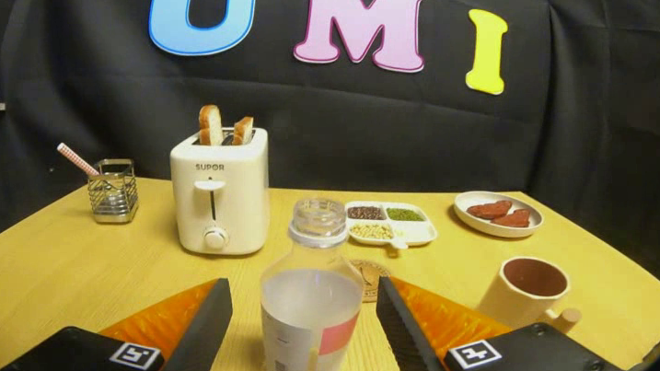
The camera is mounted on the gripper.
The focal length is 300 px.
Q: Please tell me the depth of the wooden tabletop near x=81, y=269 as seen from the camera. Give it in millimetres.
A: 286mm.
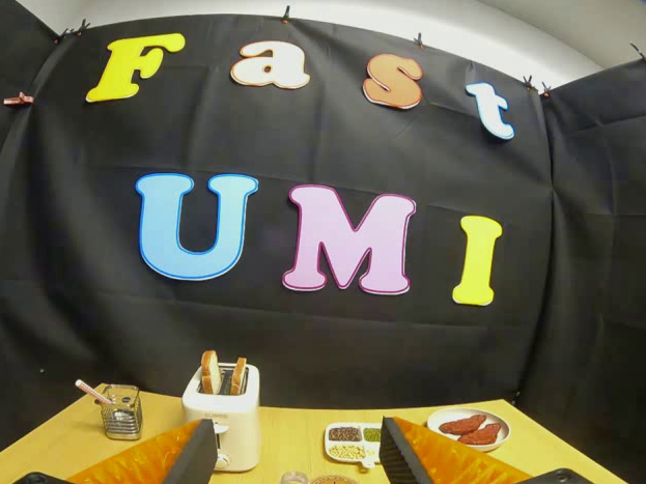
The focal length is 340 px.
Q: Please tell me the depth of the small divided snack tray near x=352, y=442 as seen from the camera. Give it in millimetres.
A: 561mm.
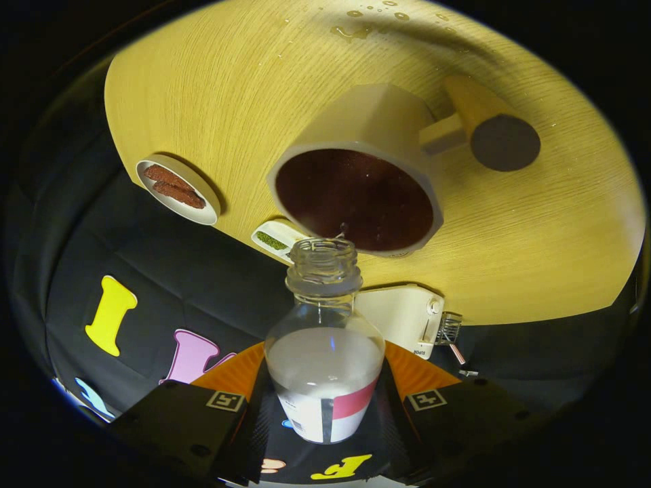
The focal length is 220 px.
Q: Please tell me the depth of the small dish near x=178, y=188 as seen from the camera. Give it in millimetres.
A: 337mm.
